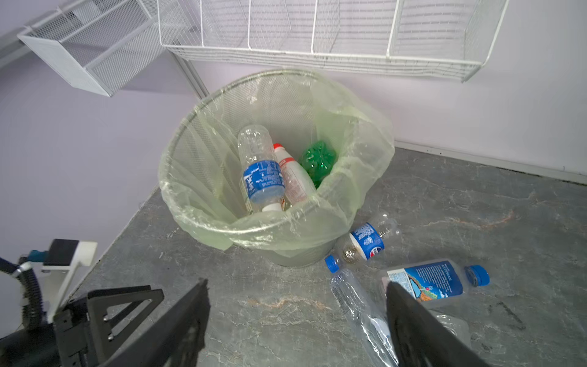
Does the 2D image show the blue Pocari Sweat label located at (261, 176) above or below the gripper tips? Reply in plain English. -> In the 2D image, the blue Pocari Sweat label located at (261, 176) is above the gripper tips.
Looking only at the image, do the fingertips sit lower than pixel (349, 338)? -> No.
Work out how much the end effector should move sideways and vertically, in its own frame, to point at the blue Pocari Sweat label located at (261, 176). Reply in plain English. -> Aligning the claw with the blue Pocari Sweat label located at (261, 176) in the gripper frame takes 0.053 meters left and 0.063 meters down.
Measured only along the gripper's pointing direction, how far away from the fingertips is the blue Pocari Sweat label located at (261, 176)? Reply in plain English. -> Looks like 0.236 meters.
